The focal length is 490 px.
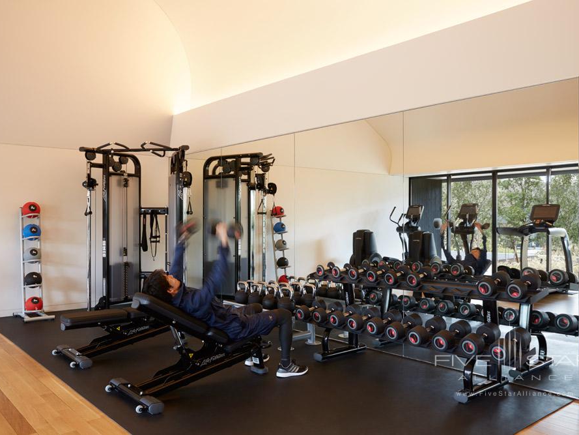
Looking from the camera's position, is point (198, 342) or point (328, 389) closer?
point (328, 389)

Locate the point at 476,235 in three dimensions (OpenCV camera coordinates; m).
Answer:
(1.37, 0.13, 3.59)

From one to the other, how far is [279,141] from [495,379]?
3036 millimetres

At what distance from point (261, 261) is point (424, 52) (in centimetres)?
284

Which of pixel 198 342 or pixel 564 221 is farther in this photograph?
pixel 198 342

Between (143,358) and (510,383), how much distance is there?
2.81 m

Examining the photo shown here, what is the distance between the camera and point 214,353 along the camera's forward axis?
3337 millimetres

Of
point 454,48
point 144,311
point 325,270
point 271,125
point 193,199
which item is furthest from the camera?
point 193,199

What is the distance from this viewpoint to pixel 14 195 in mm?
5754

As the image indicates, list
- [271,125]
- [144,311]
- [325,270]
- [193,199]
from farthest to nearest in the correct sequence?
[193,199]
[271,125]
[325,270]
[144,311]

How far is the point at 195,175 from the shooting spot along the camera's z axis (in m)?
6.43

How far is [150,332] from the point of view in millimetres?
4266

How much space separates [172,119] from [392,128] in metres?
3.77

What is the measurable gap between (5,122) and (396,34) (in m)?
4.39

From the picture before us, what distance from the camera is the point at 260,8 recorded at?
17.0 ft

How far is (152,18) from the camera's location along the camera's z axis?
6122mm

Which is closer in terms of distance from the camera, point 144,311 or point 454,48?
point 144,311

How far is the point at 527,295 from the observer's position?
10.4 ft

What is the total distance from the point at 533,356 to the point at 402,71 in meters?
2.33

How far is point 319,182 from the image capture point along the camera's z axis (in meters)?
4.85

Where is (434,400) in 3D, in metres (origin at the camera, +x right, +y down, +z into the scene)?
(0.91, 1.15, 3.08)

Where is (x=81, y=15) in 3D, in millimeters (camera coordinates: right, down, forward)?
(-2409, -2341, 5665)

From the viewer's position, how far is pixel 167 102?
669 cm
